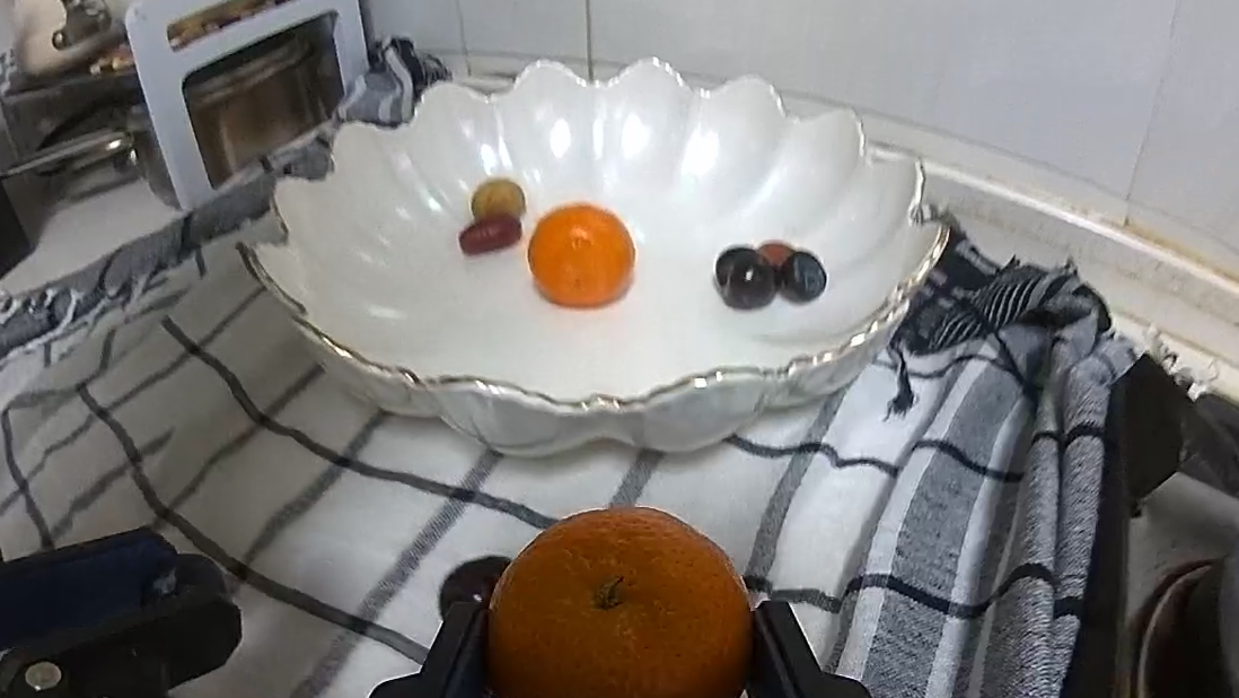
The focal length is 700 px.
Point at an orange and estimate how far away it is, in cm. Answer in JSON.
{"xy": [623, 613], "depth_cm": 10.2}
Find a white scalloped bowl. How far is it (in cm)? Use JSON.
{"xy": [423, 329], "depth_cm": 29.0}
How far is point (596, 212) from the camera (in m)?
0.278
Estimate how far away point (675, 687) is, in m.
0.099
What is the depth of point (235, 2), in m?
0.339
